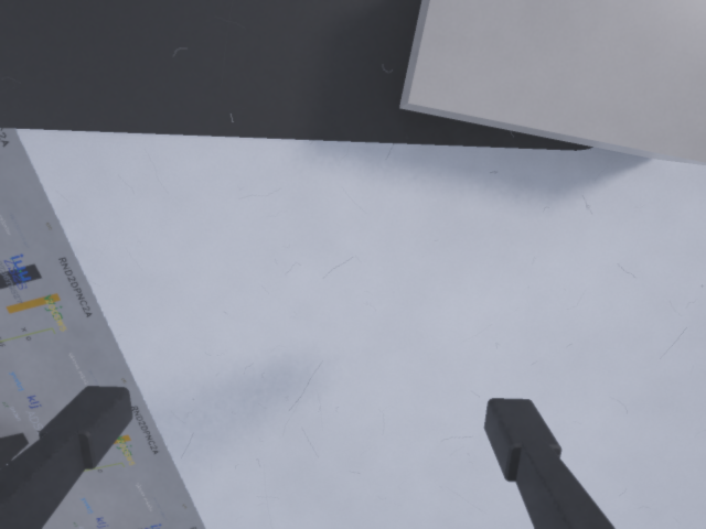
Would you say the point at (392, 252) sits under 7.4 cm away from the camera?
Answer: no
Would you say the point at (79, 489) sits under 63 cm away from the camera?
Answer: no
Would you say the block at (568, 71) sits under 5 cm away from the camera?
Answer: no
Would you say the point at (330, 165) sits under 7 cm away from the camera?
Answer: no
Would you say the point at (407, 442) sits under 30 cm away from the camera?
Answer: yes
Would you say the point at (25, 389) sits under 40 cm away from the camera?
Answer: no
